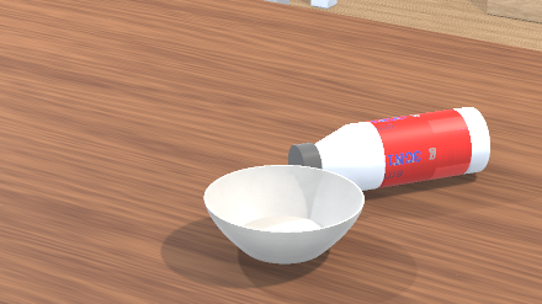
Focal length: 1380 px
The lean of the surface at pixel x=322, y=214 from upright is 42 degrees.
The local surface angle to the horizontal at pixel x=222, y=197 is 60 degrees.
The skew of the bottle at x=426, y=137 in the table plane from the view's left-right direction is 22 degrees.
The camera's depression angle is 23 degrees.
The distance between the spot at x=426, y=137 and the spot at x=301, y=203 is 10.7 cm.
